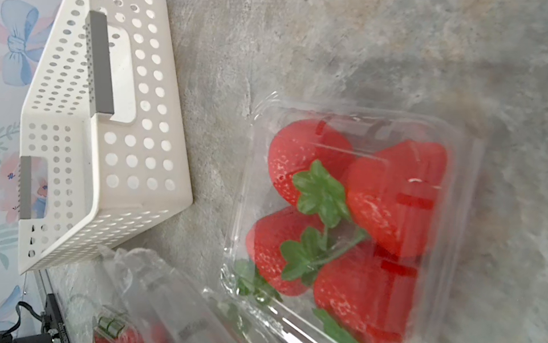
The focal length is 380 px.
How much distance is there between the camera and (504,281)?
15.7 cm

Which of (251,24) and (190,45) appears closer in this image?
(251,24)

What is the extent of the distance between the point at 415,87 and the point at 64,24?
33.0cm

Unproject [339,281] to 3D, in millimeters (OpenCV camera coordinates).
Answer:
(24, 41, 163)

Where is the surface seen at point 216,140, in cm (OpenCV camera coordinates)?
(-4.5, -2.2, 28.3)

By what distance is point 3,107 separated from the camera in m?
0.620

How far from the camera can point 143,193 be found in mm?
265

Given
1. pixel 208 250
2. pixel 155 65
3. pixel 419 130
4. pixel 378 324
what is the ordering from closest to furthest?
pixel 378 324 → pixel 419 130 → pixel 208 250 → pixel 155 65

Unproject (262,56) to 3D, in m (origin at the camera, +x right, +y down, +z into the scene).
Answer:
(-0.010, -0.071, 0.252)

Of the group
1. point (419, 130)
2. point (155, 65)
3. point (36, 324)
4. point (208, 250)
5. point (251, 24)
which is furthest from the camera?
point (36, 324)

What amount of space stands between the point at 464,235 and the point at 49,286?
0.657 meters

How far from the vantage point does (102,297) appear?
16.81 inches

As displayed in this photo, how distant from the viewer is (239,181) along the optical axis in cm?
26.2

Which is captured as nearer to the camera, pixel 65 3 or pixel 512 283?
pixel 512 283

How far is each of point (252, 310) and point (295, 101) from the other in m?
0.123

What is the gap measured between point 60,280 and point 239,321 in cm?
44.1

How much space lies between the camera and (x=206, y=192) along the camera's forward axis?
289 millimetres

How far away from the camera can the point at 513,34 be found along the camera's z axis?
0.514 ft

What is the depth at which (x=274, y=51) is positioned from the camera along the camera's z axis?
9.57 inches

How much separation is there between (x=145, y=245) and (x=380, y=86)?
26.0 centimetres

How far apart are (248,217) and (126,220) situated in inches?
4.09

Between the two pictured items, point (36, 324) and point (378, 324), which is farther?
point (36, 324)

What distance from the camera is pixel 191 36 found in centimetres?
31.4
